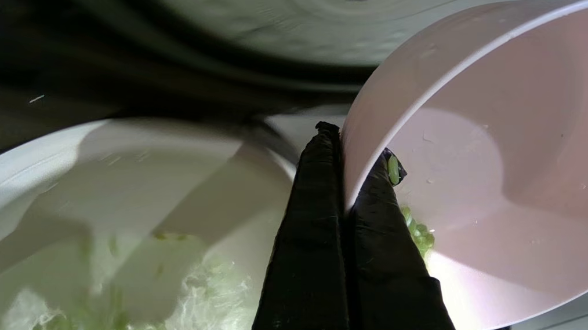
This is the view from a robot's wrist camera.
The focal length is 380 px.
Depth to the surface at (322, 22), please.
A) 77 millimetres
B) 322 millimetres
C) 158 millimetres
C)
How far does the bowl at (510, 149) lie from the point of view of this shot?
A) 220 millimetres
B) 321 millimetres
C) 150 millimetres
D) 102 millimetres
C)
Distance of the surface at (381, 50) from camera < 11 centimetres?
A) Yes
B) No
B)
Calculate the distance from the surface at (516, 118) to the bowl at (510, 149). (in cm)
1.4 centimetres
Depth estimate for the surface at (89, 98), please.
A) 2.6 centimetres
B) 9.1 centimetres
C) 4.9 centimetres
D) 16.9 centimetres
D)
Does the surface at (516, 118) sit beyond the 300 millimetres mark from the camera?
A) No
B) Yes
A)
